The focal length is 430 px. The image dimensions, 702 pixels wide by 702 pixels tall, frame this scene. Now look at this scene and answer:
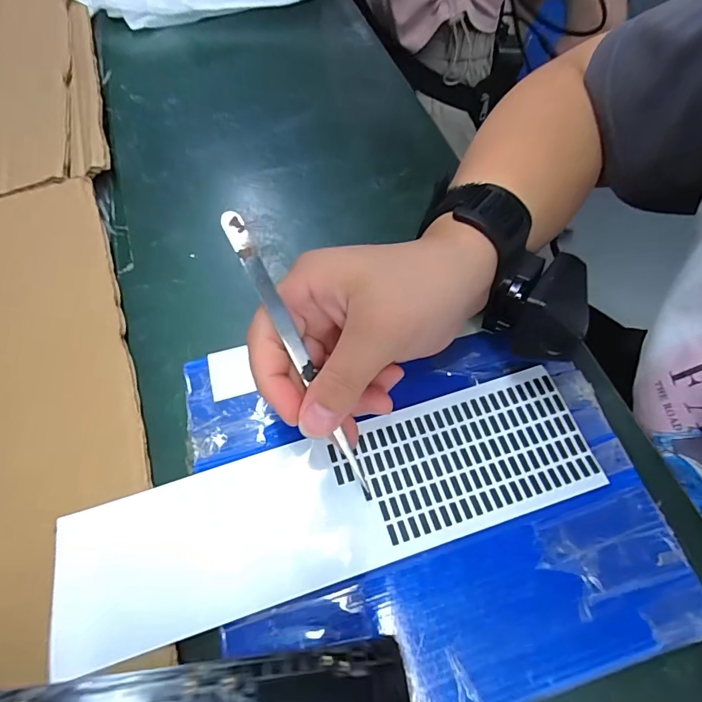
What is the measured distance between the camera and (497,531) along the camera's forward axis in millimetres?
194

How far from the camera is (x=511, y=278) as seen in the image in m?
0.209

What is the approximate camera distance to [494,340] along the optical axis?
24.0 cm

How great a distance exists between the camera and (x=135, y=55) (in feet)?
1.371

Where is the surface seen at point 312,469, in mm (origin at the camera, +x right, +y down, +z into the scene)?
(-19, 57, 206)

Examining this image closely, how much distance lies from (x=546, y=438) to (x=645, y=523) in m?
0.056

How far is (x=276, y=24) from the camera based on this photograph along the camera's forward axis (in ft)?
1.428

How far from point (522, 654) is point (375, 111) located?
14.80 inches

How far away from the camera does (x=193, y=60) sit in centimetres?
41.9

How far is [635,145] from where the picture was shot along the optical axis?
0.242 m

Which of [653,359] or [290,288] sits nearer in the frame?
[290,288]

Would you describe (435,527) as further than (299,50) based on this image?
No

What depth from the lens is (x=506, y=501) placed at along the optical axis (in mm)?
199

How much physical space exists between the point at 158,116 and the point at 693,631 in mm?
478

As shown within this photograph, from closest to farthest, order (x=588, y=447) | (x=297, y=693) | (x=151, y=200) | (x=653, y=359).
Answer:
(x=297, y=693) < (x=588, y=447) < (x=653, y=359) < (x=151, y=200)

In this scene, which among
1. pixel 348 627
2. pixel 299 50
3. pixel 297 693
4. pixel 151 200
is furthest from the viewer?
pixel 299 50

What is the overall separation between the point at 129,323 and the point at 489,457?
219mm

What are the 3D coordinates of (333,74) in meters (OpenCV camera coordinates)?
(-0.016, -0.258, 0.398)

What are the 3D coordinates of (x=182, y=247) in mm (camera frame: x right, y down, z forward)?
(-115, -70, 290)

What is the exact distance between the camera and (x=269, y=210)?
0.996ft

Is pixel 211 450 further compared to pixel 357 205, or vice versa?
pixel 357 205

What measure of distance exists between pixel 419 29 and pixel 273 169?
36.2 cm

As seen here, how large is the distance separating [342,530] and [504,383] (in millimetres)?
112
